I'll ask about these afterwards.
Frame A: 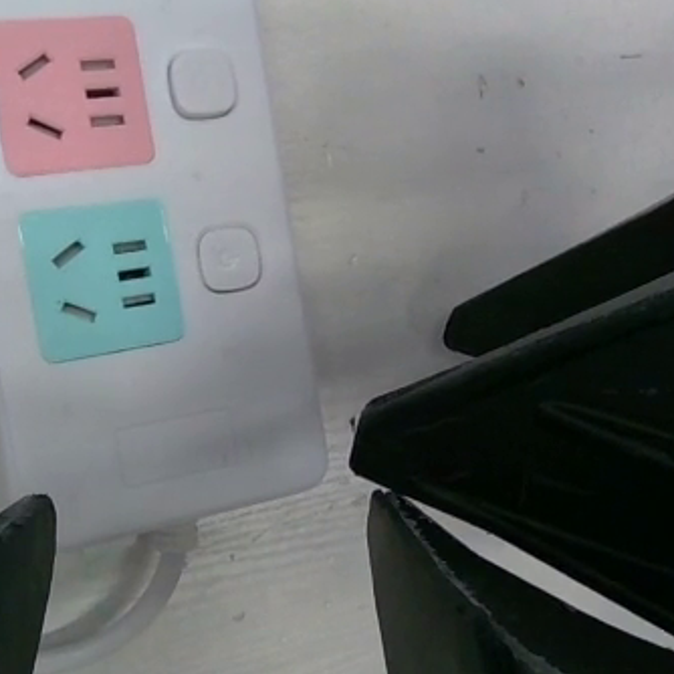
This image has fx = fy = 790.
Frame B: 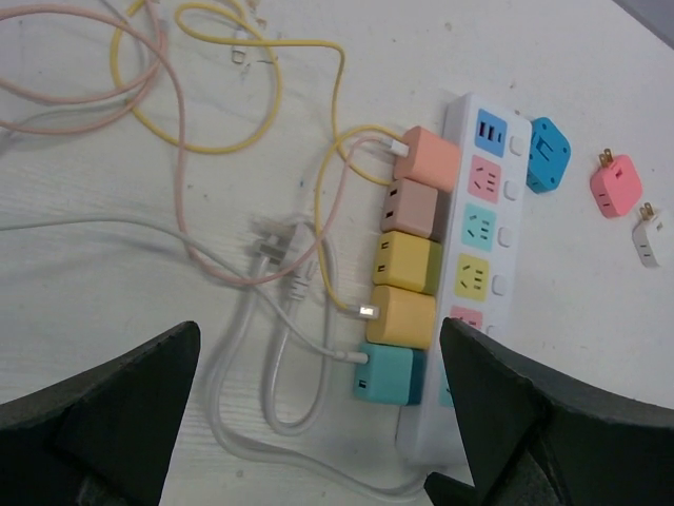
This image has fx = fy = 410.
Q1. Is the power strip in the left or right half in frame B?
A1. Right

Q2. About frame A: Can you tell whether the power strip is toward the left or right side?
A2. Left

